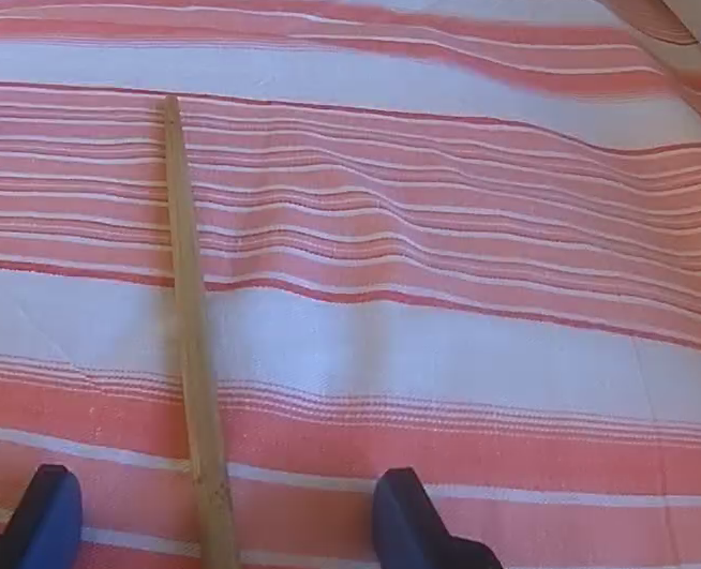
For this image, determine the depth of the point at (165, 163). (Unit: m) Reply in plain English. The camera is separated from the point at (165, 163) by 0.176 m.
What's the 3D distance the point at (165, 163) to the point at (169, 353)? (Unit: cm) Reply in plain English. The estimated distance from the point at (169, 353) to the point at (165, 163) is 6.4 cm.
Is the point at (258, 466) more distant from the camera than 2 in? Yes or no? yes
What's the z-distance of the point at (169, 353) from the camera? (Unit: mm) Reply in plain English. The depth of the point at (169, 353) is 137 mm.
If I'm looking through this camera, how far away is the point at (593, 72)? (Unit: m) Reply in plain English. The point at (593, 72) appears at a camera distance of 0.241 m.
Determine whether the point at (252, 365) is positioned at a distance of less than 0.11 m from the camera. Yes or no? no
